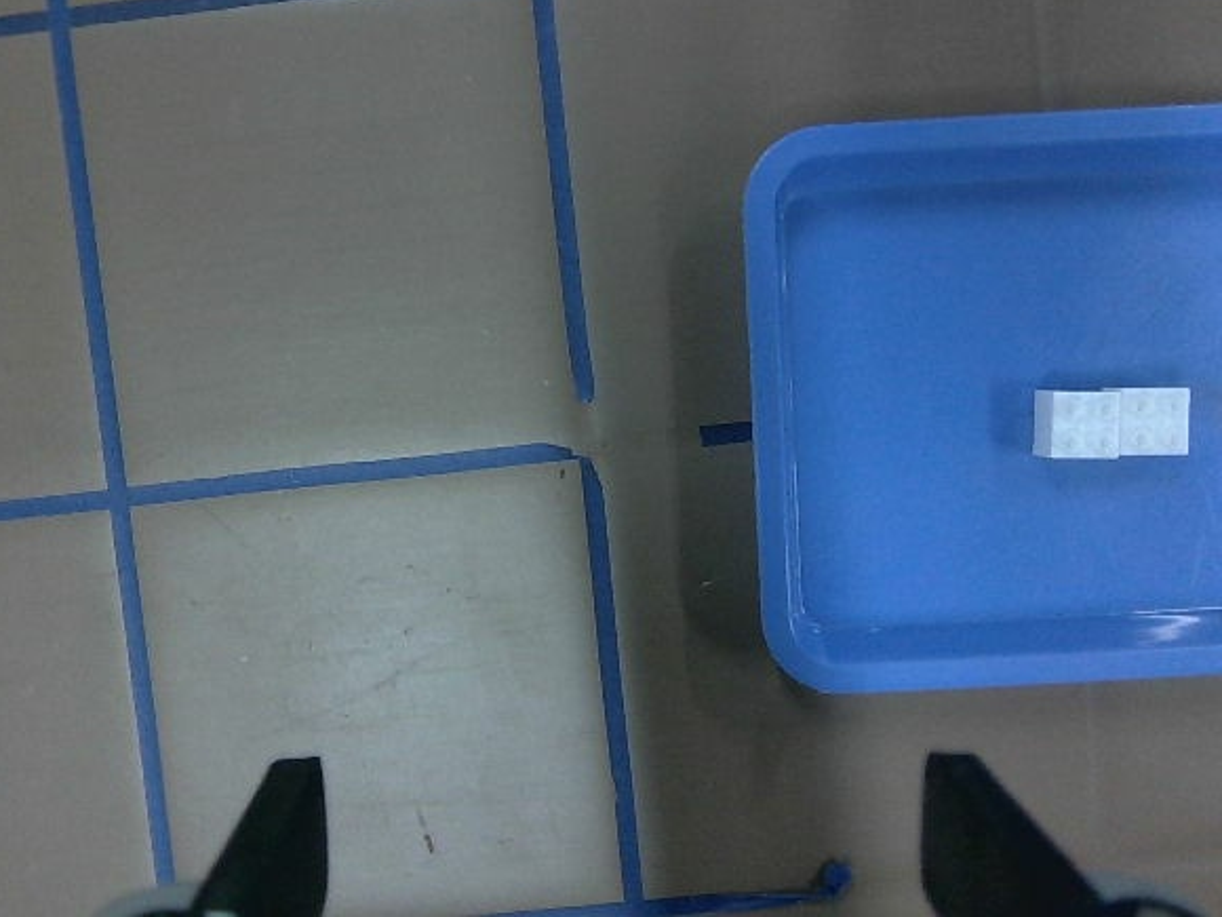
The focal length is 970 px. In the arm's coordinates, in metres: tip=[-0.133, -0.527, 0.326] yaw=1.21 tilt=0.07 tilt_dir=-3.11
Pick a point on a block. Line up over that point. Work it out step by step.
Block: at (1075, 420)
Spot straight below the gripper: (595, 498)
Error right in the image ~ 0.228 m
Error up in the image ~ 0.038 m
Image right, in the arm's axes = (cos(yaw), sin(yaw)) = (cos(1.21), sin(1.21)) = (0.353, 0.936)
Image up, in the arm's axes = (-sin(yaw), cos(yaw)) = (-0.936, 0.353)
Move = error right * image right + error up * image up = 0.228 * (0.353, 0.936) + 0.038 * (-0.936, 0.353) = (0.045, 0.227) m
Target = tip + move = (-0.133, -0.527) + (0.045, 0.227) = (-0.088, -0.300) m
Distance to move = sqrt(0.045**2 + 0.227**2) = 0.231 m
Already lined up (within 0.02 m)? 0.231 >= 0.02, so no
